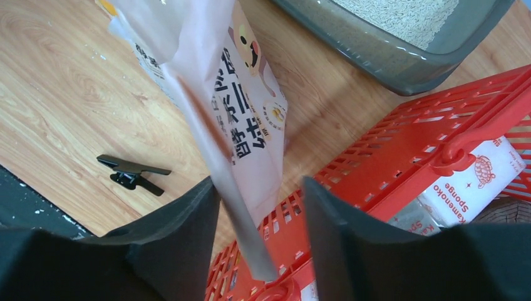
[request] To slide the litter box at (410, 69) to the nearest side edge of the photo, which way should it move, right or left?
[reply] right
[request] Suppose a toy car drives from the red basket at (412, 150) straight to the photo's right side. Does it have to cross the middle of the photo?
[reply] no
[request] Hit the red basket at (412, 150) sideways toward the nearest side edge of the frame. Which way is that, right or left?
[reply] right
